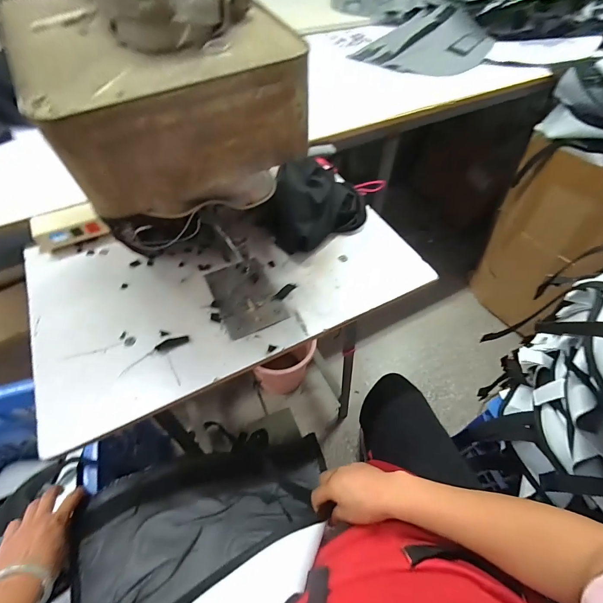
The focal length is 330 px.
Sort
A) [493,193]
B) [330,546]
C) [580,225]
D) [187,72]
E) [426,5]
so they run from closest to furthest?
1. [187,72]
2. [330,546]
3. [580,225]
4. [426,5]
5. [493,193]

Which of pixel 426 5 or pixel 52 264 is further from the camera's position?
pixel 426 5

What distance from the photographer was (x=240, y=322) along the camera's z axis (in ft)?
1.652

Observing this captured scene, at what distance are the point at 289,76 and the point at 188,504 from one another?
0.561 m

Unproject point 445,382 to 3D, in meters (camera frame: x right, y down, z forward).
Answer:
(0.516, 0.290, 1.165)

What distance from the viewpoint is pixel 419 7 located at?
109.8 centimetres

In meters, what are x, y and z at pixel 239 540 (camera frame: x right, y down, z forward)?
(-0.085, 0.328, 0.450)

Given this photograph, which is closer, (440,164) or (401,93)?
(401,93)

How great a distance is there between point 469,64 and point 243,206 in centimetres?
100.7

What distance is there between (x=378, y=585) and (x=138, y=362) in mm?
396

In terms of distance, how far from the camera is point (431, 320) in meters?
1.268

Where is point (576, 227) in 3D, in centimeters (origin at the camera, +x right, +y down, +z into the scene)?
(78.2, -21.1, 92.0)

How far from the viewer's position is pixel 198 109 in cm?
28.2

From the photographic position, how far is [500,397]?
2.237ft

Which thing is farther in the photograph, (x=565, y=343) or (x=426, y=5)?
(x=426, y=5)

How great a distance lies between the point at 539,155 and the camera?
0.953m

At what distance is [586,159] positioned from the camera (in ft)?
2.735

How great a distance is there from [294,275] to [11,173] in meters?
1.108

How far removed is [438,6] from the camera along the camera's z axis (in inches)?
42.30

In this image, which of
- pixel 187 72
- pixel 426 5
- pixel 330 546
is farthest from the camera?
pixel 426 5

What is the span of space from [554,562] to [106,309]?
625 mm

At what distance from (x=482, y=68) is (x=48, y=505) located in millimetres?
1410

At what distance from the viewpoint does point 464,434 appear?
0.615 meters
